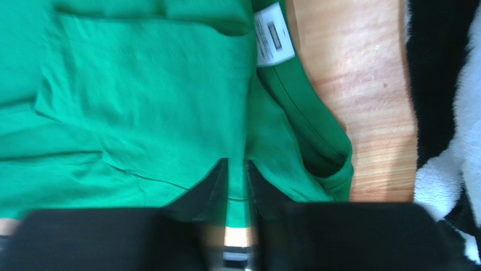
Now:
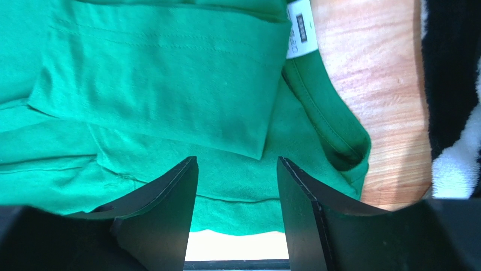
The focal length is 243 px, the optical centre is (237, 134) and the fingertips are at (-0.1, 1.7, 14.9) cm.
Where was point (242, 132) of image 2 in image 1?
[220, 139]
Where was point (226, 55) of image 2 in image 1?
[197, 67]
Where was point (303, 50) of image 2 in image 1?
[279, 57]
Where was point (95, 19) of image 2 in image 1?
[82, 33]
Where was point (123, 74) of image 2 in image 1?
[109, 84]
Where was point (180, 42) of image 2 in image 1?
[156, 55]
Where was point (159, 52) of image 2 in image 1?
[137, 65]
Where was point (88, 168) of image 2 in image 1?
[97, 164]
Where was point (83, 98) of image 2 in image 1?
[77, 107]
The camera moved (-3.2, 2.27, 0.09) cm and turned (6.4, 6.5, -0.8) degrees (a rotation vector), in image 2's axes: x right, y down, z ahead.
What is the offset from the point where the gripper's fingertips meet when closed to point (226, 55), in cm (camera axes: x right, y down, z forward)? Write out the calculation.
Same point in image 1: (197, 67)
Lens distortion: small
With the camera's turn undone = (197, 67) rotated by (-6.4, -6.5, 0.8) degrees = (170, 93)
Shift in x = 170 - 226 = -56 px
Pixels from centre = 170 - 237 = -67 px
Depth = (focal length · move right - pixels from centre · move ahead) / shift = (243 · (-3.2) - (-67) · 0.09) / (-56) = (-777.6 - (-6.03)) / (-56) = -771.57 / (-56) = 13.8 cm
Right of the camera = (x - centre x) · depth / focal length = (226 - 237) · 13.8 / 243 = -0.6 cm
Down from the camera = (y - centre y) · depth / focal length = (55 - 134) · 13.8 / 243 = -4.5 cm
From the fingertips = (right, down, depth) - fingertips = (-0.6, -4.5, 13.8) - (-0.1, 1.7, 14.9) = (-0.5, -6.2, -1.1) cm
Between the fingers? no
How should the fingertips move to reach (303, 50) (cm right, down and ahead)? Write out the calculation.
Same point in image 1: (279, 57)
Lens distortion: small
With the camera's turn undone = (279, 57) rotated by (-6.4, -6.5, 0.8) degrees = (251, 87)
Shift in x = 251 - 303 = -52 px
Pixels from centre = 251 - 237 = 14 px
Depth = (focal length · move right - pixels from centre · move ahead) / shift = (243 · (-3.2) - 14 · 0.09) / (-52) = (-777.6 - 1.26) / (-52) = -778.86 / (-52) = 15.0 cm
Right of the camera = (x - centre x) · depth / focal length = (303 - 237) · 15.0 / 243 = 4.1 cm
Down from the camera = (y - centre y) · depth / focal length = (50 - 134) · 15.0 / 243 = -5.2 cm
From the fingertips = (right, down, depth) - fingertips = (4.1, -5.2, 15.0) - (-0.1, 1.7, 14.9) = (4.2, -6.9, 0.1) cm
Between the fingers? no
